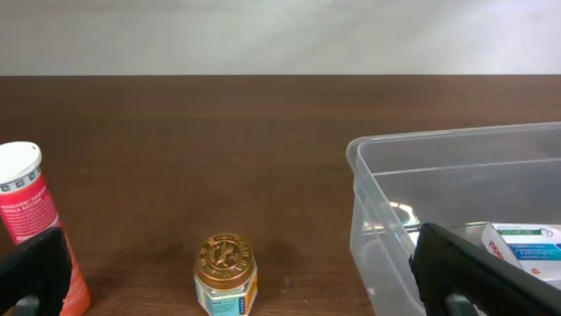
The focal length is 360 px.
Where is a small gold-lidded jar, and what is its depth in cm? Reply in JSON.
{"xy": [226, 264], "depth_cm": 23.8}
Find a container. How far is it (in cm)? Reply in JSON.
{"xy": [458, 178], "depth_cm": 31.3}
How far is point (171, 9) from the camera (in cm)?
60.5
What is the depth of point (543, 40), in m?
0.578
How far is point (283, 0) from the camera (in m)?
0.583
